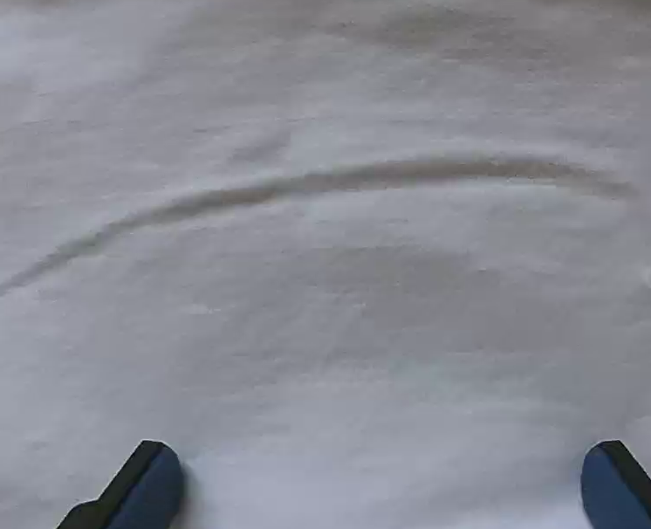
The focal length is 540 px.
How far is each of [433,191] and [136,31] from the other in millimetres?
88

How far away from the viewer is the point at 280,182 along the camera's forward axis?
0.387 feet

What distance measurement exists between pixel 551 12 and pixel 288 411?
0.12 metres

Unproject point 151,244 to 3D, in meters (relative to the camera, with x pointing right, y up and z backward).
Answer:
(-0.041, 0.005, -0.122)

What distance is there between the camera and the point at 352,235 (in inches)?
4.56

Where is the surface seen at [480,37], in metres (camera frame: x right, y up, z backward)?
(0.036, 0.055, -0.116)

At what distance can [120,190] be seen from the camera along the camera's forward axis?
0.12m

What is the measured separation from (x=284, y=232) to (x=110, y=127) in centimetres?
5.5

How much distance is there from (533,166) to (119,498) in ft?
0.37

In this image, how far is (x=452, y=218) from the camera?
113 millimetres

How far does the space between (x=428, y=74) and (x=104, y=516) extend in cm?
11.6

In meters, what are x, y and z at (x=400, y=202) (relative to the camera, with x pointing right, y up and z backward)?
(0.016, 0.014, -0.115)

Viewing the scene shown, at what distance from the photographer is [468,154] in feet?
0.37

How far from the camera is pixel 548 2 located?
4.50 inches

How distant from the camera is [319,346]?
0.12 metres

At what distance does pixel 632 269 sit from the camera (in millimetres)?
109

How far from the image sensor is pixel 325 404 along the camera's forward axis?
4.59 inches

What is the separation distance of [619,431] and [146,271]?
0.12 m
